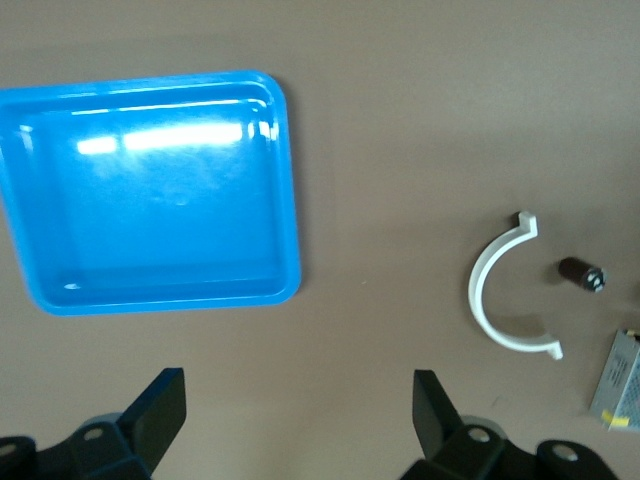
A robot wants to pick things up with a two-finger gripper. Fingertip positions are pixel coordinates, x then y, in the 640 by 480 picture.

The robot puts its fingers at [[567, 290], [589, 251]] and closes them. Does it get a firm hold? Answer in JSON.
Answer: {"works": true}

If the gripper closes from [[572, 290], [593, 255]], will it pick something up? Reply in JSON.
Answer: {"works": true}

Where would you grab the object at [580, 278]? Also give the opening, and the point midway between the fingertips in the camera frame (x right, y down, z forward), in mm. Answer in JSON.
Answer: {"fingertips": [[566, 288], [591, 253]], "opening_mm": 51, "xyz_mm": [313, 33, 470]}

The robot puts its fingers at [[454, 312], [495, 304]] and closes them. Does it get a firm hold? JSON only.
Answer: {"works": true}

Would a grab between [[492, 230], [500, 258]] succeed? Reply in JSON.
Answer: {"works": true}

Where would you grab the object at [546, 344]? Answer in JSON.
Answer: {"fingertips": [[461, 308], [485, 300]]}

